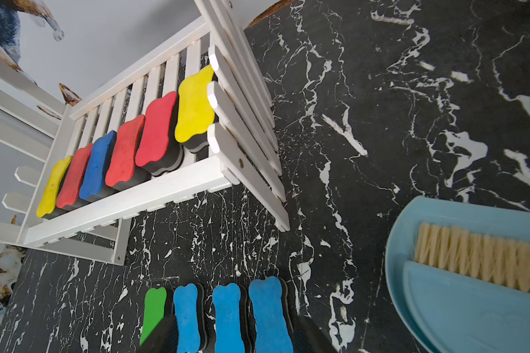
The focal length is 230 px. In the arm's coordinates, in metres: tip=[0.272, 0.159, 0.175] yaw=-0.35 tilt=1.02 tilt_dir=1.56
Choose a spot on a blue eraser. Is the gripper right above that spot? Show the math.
Blue eraser: pixel (274, 346)
Where the gripper would land: (316, 324)
Gap right in the picture ≈ -0.038 m
Gap up in the picture ≈ -0.017 m
Picture right, in the arm's axes = (cos(yaw), sin(yaw)) = (cos(-0.35), sin(-0.35)) = (0.939, -0.343)
Picture up, in the arm's axes = (-sin(yaw), cos(yaw)) = (0.343, 0.939)
Move = gap right * picture right + gap up * picture up = -0.038 * (0.939, -0.343) + (-0.017) * (0.343, 0.939) = (-0.042, -0.003) m
Target = tip + move = (0.272, 0.159) + (-0.042, -0.003) = (0.230, 0.156) m
Distance to move = sqrt((-0.042)^2 + (-0.003)^2) = 0.042 m
Lined up (within 0.02 m)? 0.042 >= 0.02, so no
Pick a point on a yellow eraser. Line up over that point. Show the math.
Yellow eraser: pixel (47, 205)
Where the gripper would land: (316, 324)
Gap right in the picture ≈ -0.244 m
Gap up in the picture ≈ 0.110 m
Picture right, in the arm's axes = (cos(yaw), sin(yaw)) = (cos(-0.35), sin(-0.35)) = (0.939, -0.343)
Picture up, in the arm's axes = (-sin(yaw), cos(yaw)) = (0.343, 0.939)
Move = gap right * picture right + gap up * picture up = -0.244 * (0.939, -0.343) + 0.110 * (0.343, 0.939) = (-0.191, 0.187) m
Target = tip + move = (0.272, 0.159) + (-0.191, 0.187) = (0.081, 0.346) m
Distance to move = sqrt((-0.191)^2 + 0.187^2) = 0.267 m
Lined up before the move (within 0.02 m)? 0.267 >= 0.02, so no
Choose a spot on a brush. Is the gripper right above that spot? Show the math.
Brush: pixel (440, 250)
Where the gripper would land: (316, 324)
Gap right in the picture ≈ 0.112 m
Gap up in the picture ≈ 0.054 m
Picture right, in the arm's axes = (cos(yaw), sin(yaw)) = (cos(-0.35), sin(-0.35)) = (0.939, -0.343)
Picture up, in the arm's axes = (-sin(yaw), cos(yaw)) = (0.343, 0.939)
Move = gap right * picture right + gap up * picture up = 0.112 * (0.939, -0.343) + 0.054 * (0.343, 0.939) = (0.124, 0.012) m
Target = tip + move = (0.272, 0.159) + (0.124, 0.012) = (0.396, 0.171) m
Distance to move = sqrt(0.124^2 + 0.012^2) = 0.125 m
Lined up (within 0.02 m)? 0.125 >= 0.02, so no
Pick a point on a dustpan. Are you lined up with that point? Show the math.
Dustpan: pixel (480, 324)
Where the gripper would land: (316, 324)
Gap right in the picture ≈ 0.117 m
Gap up in the picture ≈ 0.002 m
Picture right, in the arm's axes = (cos(yaw), sin(yaw)) = (cos(-0.35), sin(-0.35)) = (0.939, -0.343)
Picture up, in the arm's axes = (-sin(yaw), cos(yaw)) = (0.343, 0.939)
Move = gap right * picture right + gap up * picture up = 0.117 * (0.939, -0.343) + 0.002 * (0.343, 0.939) = (0.111, -0.038) m
Target = tip + move = (0.272, 0.159) + (0.111, -0.038) = (0.383, 0.121) m
Distance to move = sqrt(0.111^2 + (-0.038)^2) = 0.117 m
Lined up (within 0.02 m)? 0.117 >= 0.02, so no
